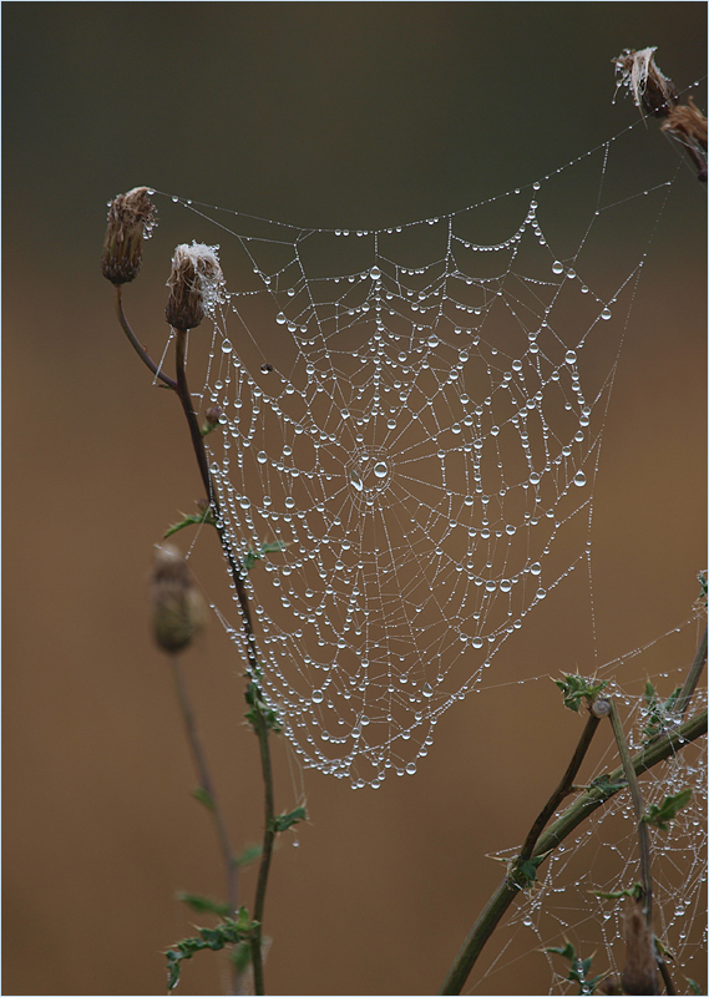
Say whether the thin stem branch located at (x=207, y=784) is located less than 10 cm from the camera that shot this.
Answer: no
Estimate the real-world distance between the dried bud located at (x=175, y=601) and the thin stem branch located at (x=207, y=784).
Answer: 3.7 cm
Camera-to-dried bud located at (x=175, y=601) range?
Answer: 20.8 cm
I'd like the distance from the camera to the wet plant stem located at (x=244, y=610).
Answer: 22.9 cm
